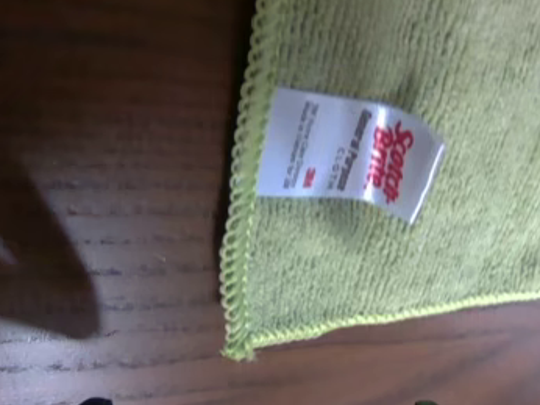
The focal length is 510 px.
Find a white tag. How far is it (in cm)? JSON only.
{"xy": [351, 149], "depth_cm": 10.2}
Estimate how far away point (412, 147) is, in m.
0.103
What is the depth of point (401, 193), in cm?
10.8
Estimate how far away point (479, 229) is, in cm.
13.2
